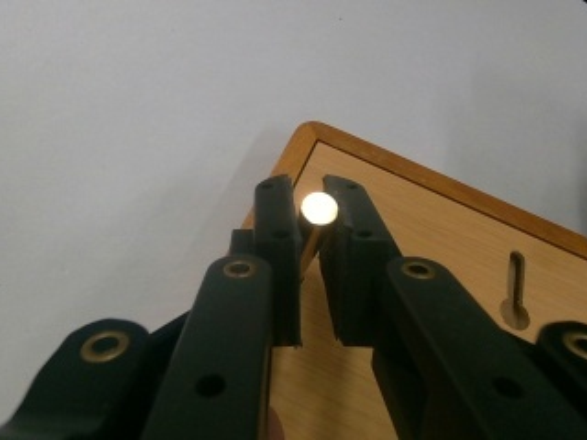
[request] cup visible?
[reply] No.
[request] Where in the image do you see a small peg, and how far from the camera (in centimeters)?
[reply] [316, 209], 9.0cm
